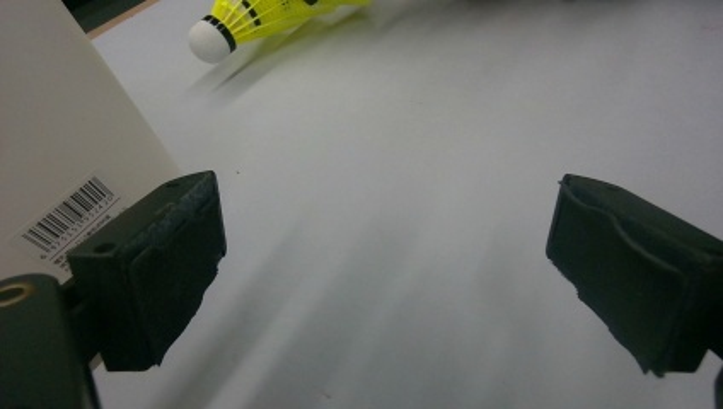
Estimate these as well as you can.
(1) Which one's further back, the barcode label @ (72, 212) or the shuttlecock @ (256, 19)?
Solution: The shuttlecock
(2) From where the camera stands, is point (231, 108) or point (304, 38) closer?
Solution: Point (231, 108)
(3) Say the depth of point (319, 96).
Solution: Approx. 9.2 inches
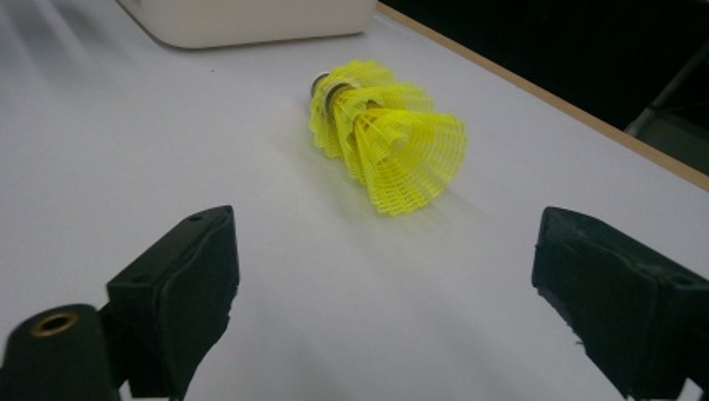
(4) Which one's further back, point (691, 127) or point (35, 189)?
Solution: Point (691, 127)
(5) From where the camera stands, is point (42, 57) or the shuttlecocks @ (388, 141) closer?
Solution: The shuttlecocks @ (388, 141)
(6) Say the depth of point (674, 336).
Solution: Approx. 2.4 inches
